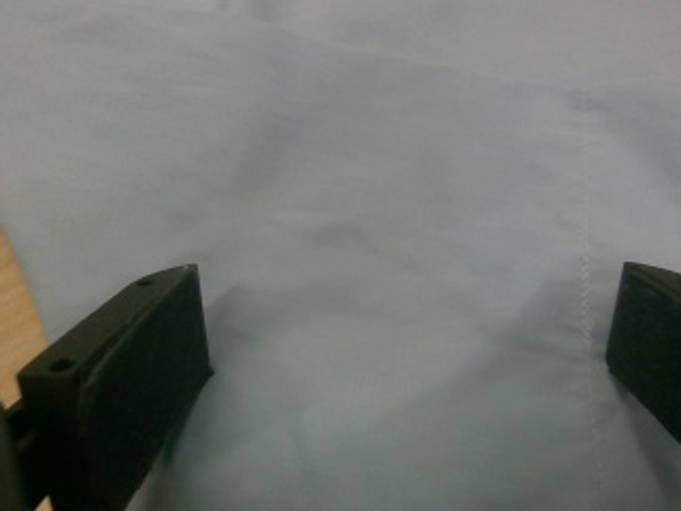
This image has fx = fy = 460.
Which is more close to camera, point column 169, row 288 or point column 384, row 158?
Point column 169, row 288
Which is more close to camera, point column 369, row 299 or point column 394, row 54?
Point column 369, row 299
Which is more close to camera, point column 407, row 337 or point column 507, row 213?
Point column 407, row 337
Give me the depth of point column 84, row 211.
About 106mm
Point column 369, row 299 and point column 407, row 337: distance?
About 11mm
What is the true 3D distance from point column 394, row 54 to point column 507, row 213?
About 56mm
